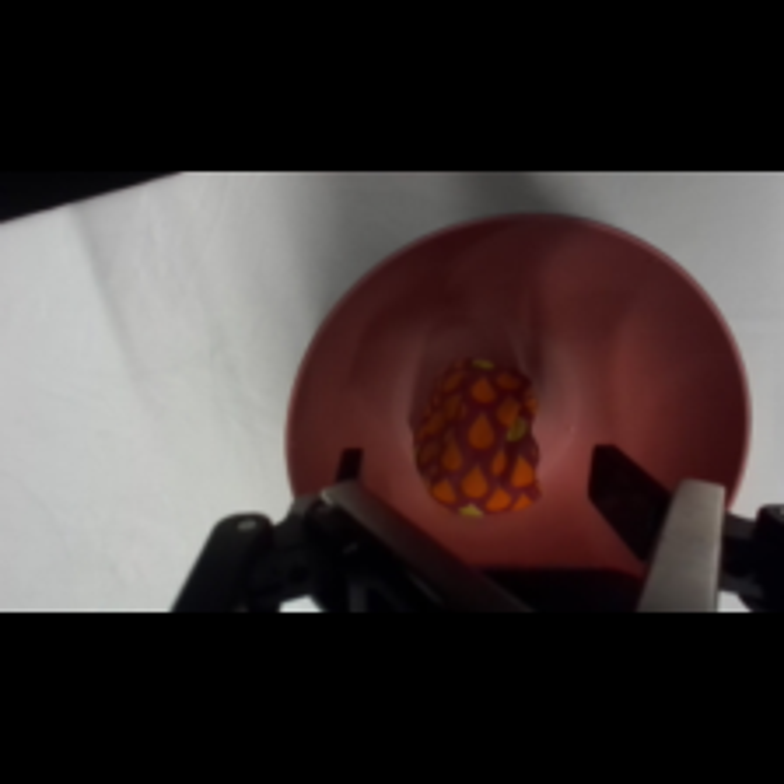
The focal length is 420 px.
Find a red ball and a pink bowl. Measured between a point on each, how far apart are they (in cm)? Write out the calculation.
Red ball: at (477, 439), depth ≈ 16.5 cm
Pink bowl: at (596, 299), depth ≈ 17.5 cm
Difference in the image plane ≈ 7.6 cm
Depth difference = 17.5 − 16.5 = 1.0 cm
Total distance = √(difference in the image plane² + depth difference²) = √(7.6² + 1.0²) = 7.7 cm
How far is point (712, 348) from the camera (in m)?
0.152
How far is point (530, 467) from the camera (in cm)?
17.1
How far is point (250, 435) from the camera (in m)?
0.225
